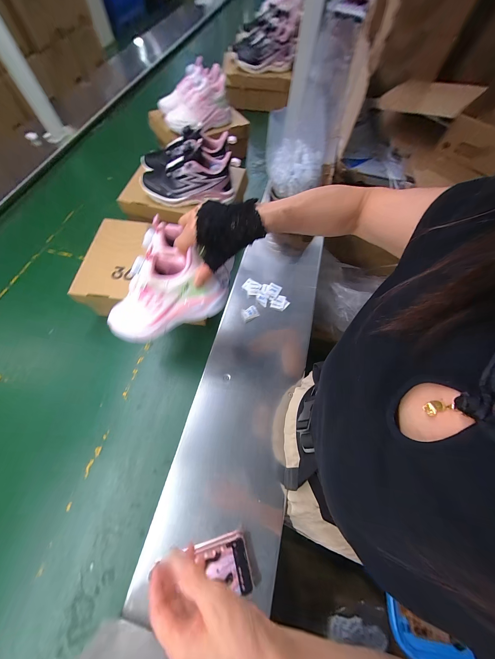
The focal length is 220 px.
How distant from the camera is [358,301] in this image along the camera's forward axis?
31.06 inches

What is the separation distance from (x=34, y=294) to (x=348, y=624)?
4.095ft

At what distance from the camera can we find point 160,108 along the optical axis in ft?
2.546

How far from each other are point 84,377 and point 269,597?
593 mm

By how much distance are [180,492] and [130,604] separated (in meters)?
0.174

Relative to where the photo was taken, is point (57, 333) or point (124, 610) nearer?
point (124, 610)

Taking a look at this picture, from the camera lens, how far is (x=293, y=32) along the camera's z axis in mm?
952

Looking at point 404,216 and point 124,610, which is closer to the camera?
point 404,216

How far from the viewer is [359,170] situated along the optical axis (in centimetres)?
87.0

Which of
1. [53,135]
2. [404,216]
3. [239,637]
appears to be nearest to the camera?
[239,637]

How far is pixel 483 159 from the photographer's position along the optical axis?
2.710ft

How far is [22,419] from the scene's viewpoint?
1.616ft

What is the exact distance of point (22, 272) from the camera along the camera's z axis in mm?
613

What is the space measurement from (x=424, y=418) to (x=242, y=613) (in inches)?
9.50

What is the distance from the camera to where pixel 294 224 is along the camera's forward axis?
0.321 meters

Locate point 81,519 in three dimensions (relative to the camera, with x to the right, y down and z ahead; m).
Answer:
(-0.320, 0.366, 0.418)

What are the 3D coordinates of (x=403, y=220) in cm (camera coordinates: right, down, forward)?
(19.3, -13.5, 27.0)

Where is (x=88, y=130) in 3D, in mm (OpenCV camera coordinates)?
(-659, -825, 901)

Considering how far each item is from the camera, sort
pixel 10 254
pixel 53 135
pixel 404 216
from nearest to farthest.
1. pixel 404 216
2. pixel 10 254
3. pixel 53 135

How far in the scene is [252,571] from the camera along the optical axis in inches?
14.99

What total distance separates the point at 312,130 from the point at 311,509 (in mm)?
1060

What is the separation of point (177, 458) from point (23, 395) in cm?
41.2

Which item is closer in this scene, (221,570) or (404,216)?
(404,216)
